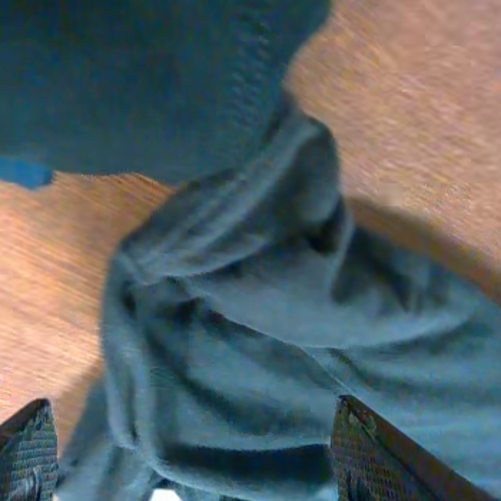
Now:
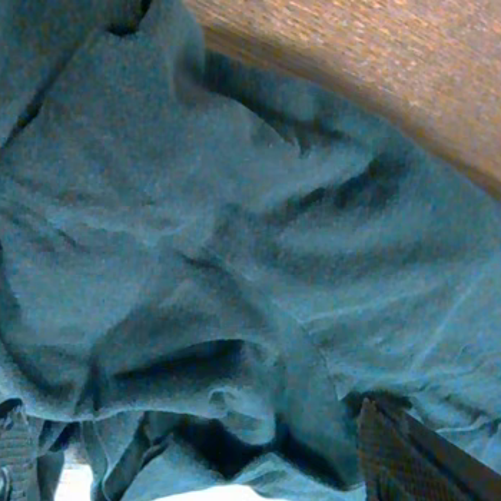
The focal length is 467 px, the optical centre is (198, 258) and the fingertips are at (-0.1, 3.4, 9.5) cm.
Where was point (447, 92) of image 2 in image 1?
out of view
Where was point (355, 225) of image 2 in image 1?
[443, 368]
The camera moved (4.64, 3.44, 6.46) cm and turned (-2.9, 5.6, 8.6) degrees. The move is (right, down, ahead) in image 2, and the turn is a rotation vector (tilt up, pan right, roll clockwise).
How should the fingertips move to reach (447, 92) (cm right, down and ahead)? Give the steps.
In image 1: out of view, so can't triangulate
Estimated depth ≈ 21.0 cm
Right of the camera ≈ 11.3 cm
Down from the camera ≈ -7.6 cm
Offset = (right, down, depth) - fingertips = (11.3, -7.6, 21.0) - (-0.1, 3.4, 9.5) = (11.4, -11.0, 11.5) cm
Between the fingers? no
